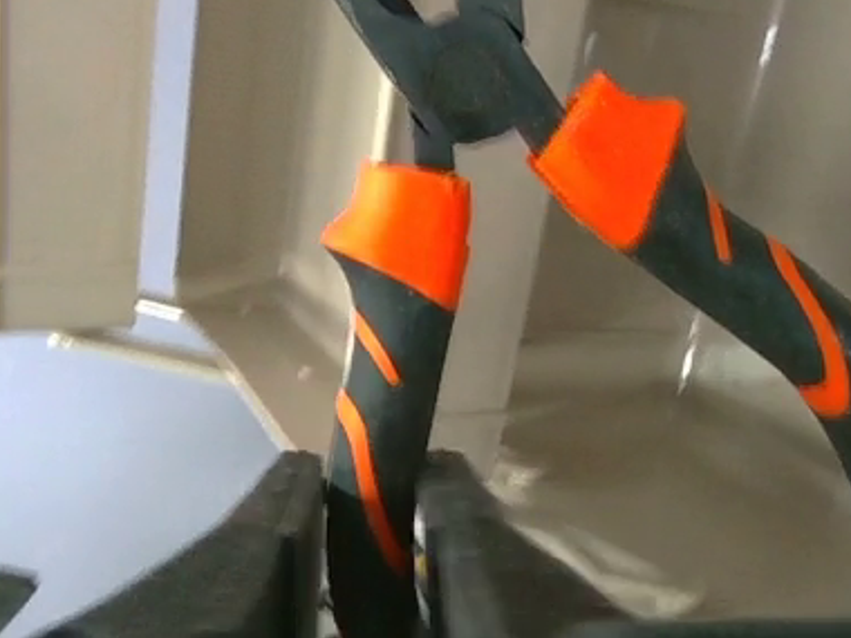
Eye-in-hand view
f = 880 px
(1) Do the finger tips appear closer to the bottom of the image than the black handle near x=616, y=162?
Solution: yes
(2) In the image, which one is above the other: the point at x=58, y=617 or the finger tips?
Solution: the finger tips
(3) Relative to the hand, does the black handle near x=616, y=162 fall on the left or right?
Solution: right
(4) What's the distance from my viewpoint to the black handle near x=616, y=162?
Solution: 4.5 in
